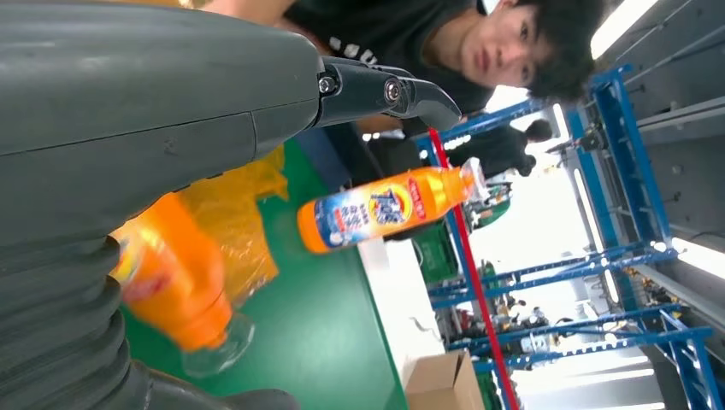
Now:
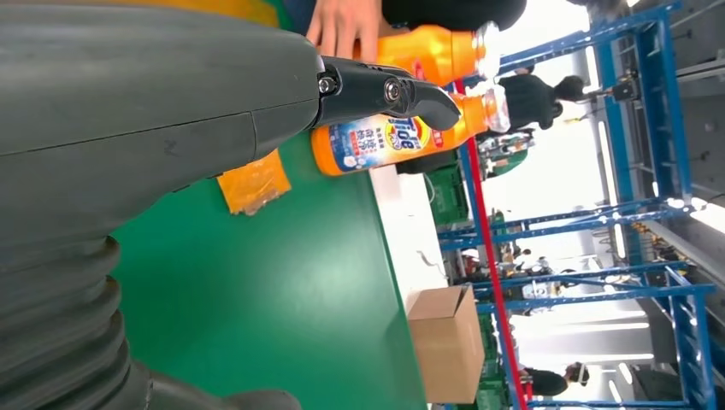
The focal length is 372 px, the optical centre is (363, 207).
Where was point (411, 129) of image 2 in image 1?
[394, 203]
